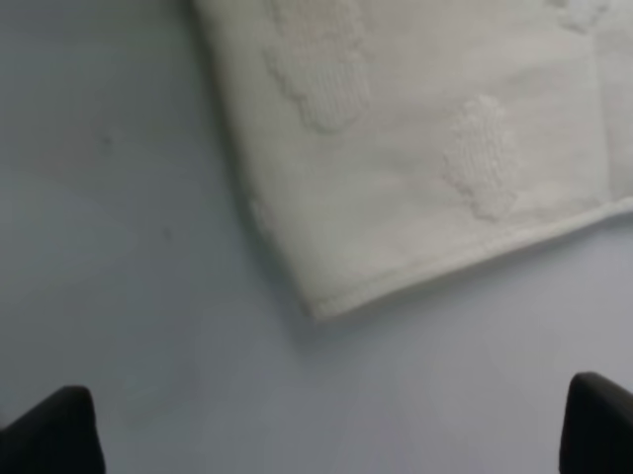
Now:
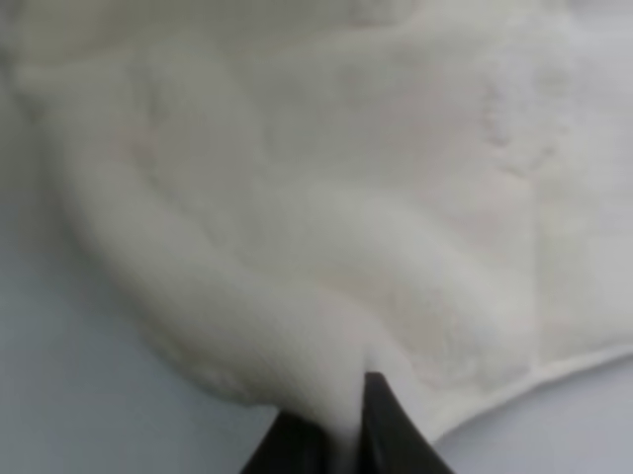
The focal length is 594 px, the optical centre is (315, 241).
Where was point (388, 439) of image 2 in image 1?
on the gripper
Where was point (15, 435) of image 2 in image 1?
[202, 241]
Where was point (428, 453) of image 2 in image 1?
on the gripper
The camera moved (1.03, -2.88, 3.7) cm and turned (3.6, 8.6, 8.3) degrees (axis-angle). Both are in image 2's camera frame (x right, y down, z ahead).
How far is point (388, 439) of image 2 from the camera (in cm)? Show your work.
In image 1: it moves with the camera, so can't triangulate
Depth ≈ 8.9 cm
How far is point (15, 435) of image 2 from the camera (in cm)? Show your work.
In image 1: (202, 241)
Lens distortion: small
Without the rotation = (202, 241) rotated by (-3.6, -8.6, -8.3) degrees = (110, 303)
Shift in y = 303 - 435 = -132 px
Pixels from centre = 303 - 241 = 62 px
Depth = (focal length · move down - pixels from centre · move ahead) / shift = (594 · (-2.88) - 62 · 3.7) / (-132) = (-1710.72 - 229.4) / (-132) = -1940.12 / (-132) = 14.7 cm
